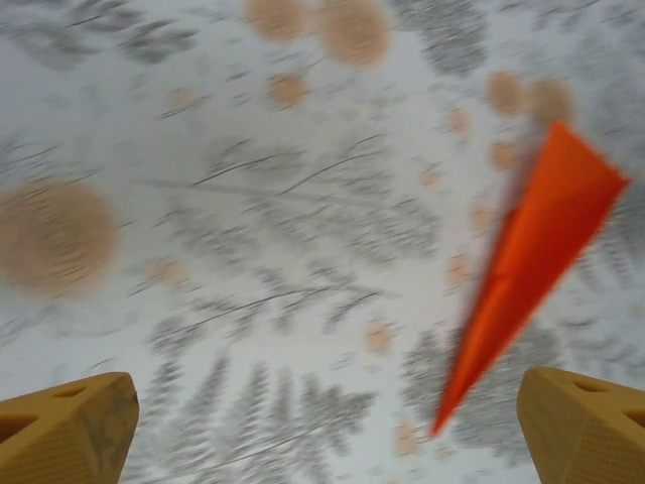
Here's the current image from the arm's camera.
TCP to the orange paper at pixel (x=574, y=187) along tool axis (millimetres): 157
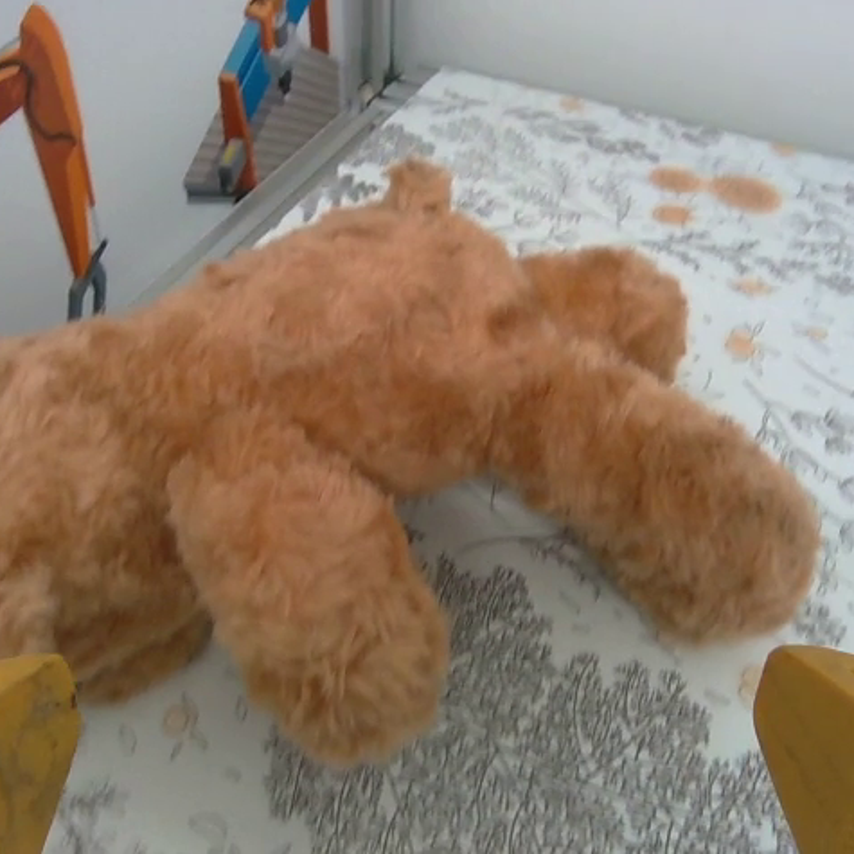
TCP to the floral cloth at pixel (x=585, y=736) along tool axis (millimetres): 85
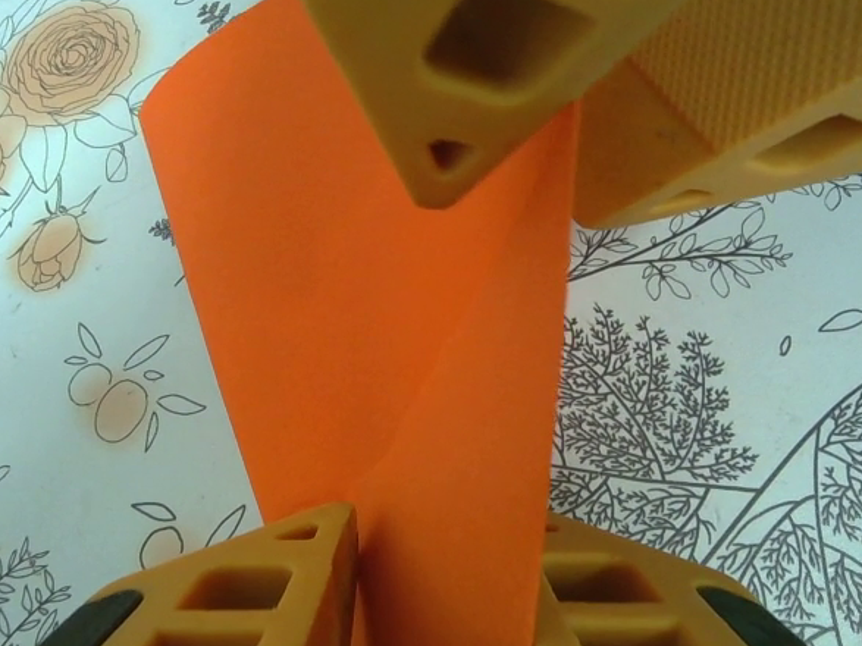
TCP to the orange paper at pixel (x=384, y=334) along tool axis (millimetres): 25
